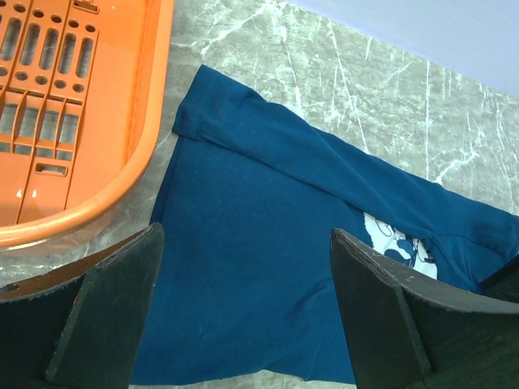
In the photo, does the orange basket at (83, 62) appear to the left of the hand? yes
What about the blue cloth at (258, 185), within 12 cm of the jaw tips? no
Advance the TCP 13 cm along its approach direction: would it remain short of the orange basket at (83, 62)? yes
